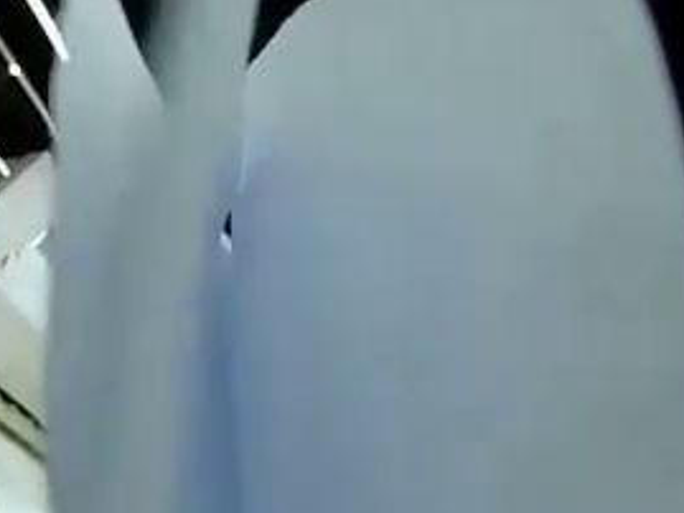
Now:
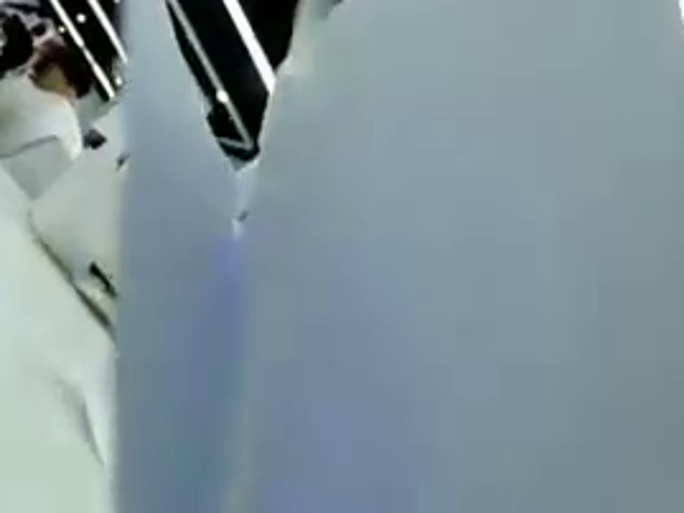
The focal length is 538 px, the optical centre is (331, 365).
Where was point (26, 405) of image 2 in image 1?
out of view
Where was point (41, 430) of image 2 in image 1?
out of view
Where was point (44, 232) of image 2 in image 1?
out of view
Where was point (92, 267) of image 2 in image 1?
out of view
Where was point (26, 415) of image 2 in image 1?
out of view
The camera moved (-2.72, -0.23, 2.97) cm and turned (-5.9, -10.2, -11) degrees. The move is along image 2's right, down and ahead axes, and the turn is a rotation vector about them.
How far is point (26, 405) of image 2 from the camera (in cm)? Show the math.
Same point in image 1: out of view, so can't triangulate
Estimated depth ≈ 23.9 cm
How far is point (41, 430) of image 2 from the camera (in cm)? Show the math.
Same point in image 1: out of view, so can't triangulate
Estimated depth ≈ 23.6 cm
